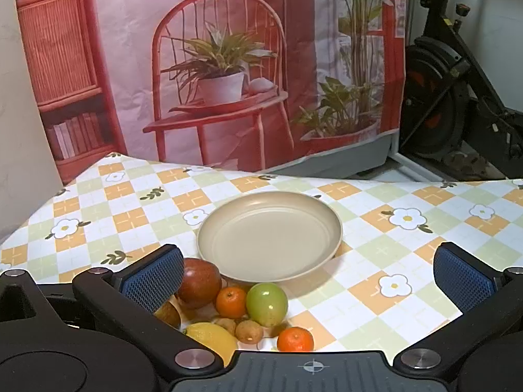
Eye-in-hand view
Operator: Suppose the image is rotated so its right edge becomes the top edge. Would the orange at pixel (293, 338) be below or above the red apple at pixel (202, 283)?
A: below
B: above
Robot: B
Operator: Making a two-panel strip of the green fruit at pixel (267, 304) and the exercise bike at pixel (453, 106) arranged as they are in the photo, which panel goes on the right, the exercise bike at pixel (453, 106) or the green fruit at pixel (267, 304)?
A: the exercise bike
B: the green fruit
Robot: A
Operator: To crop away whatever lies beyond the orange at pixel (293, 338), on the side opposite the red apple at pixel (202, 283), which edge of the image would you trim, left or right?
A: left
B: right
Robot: B
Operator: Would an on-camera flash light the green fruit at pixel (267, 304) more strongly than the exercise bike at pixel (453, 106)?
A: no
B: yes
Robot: B
